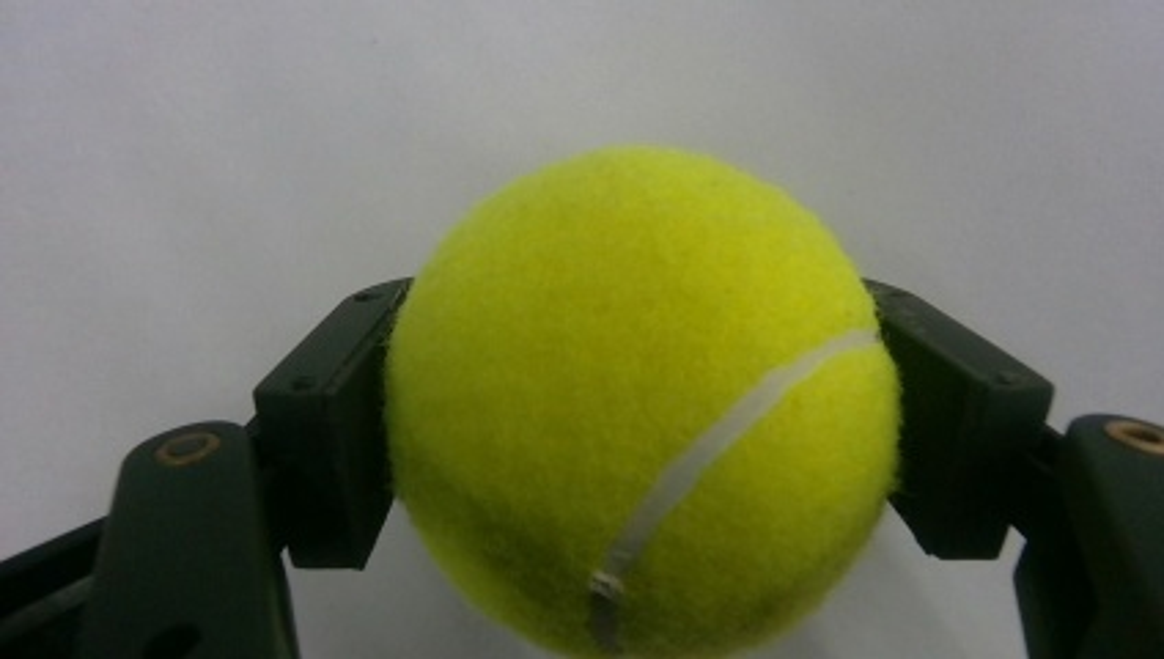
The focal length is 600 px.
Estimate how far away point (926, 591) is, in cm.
11.8
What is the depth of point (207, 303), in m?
0.123
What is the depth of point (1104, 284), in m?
0.116
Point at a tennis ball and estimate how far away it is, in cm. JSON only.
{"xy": [641, 410], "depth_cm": 6.3}
